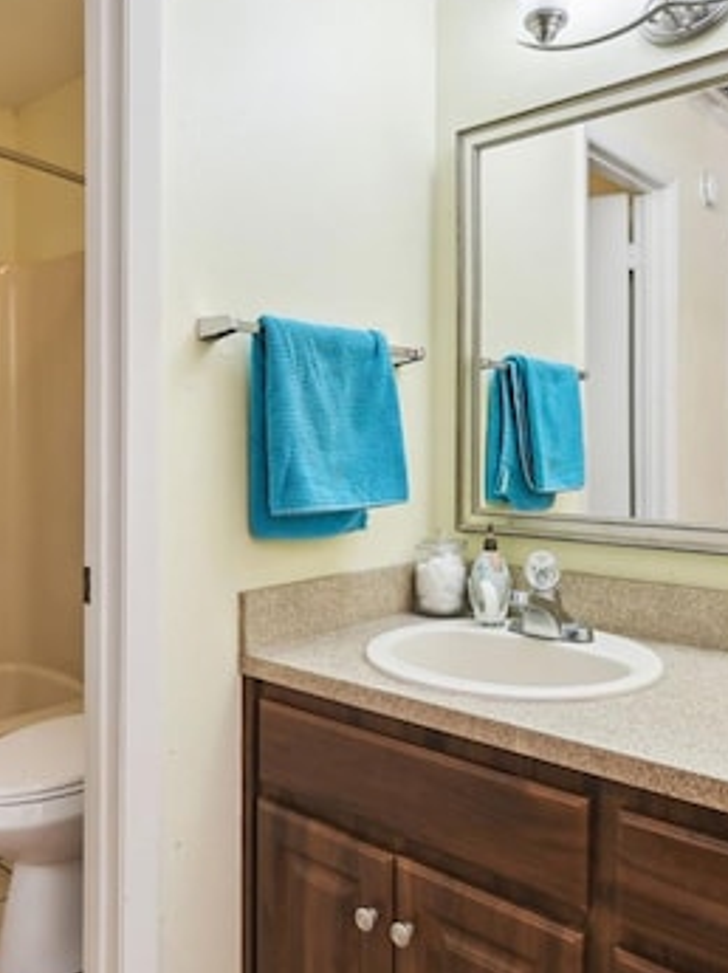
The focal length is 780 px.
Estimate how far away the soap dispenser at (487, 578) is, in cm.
159.6
